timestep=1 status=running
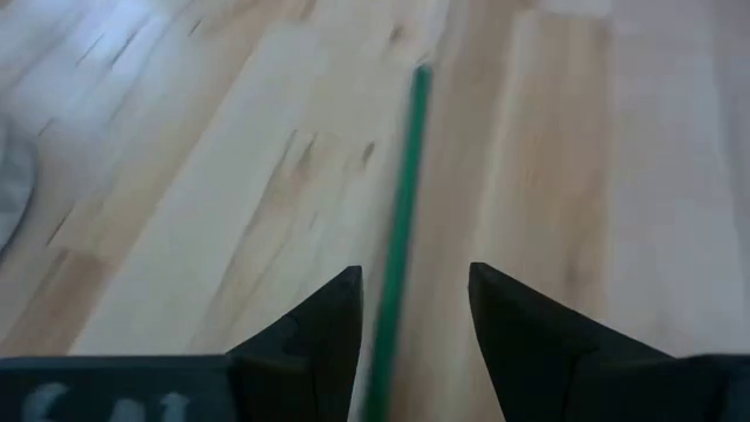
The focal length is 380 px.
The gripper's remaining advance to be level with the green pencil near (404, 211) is 4.8 centimeters.
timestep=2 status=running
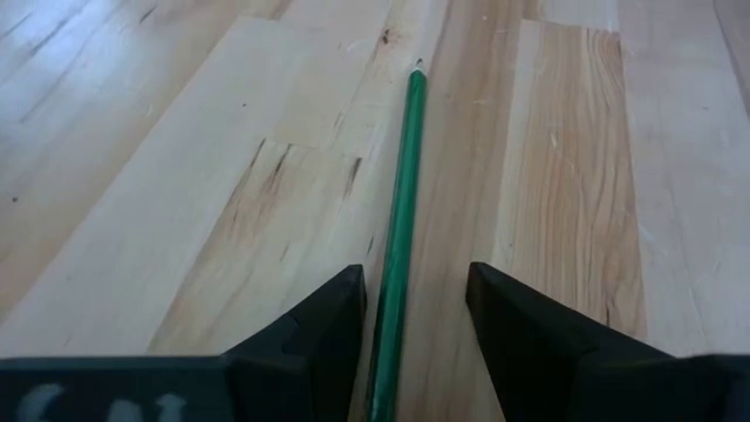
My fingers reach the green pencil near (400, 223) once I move 0.4 centimeters to the left, 1.6 centimeters up and 0.4 centimeters forward.
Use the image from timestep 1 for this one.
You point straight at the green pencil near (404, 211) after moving 0.0 centimeters to the left and 0.4 centimeters up.
